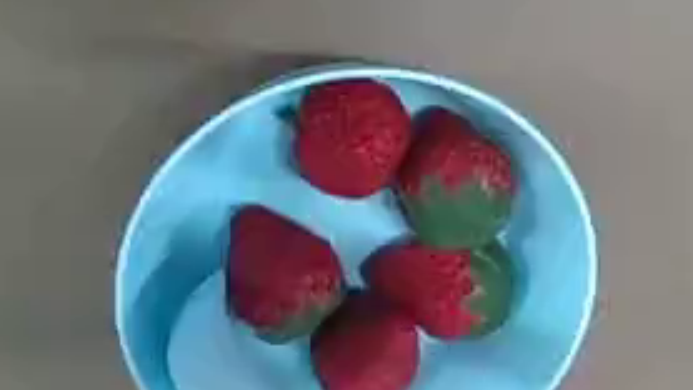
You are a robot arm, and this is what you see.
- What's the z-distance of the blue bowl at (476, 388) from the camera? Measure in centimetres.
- The blue bowl at (476, 388) sits about 27.3 centimetres away.
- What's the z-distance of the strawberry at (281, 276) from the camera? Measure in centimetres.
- The strawberry at (281, 276) sits about 25.4 centimetres away.
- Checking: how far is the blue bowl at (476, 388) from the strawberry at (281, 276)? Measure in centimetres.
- ~6.5 centimetres
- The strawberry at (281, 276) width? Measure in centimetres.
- Somewhere near 3.1 centimetres.
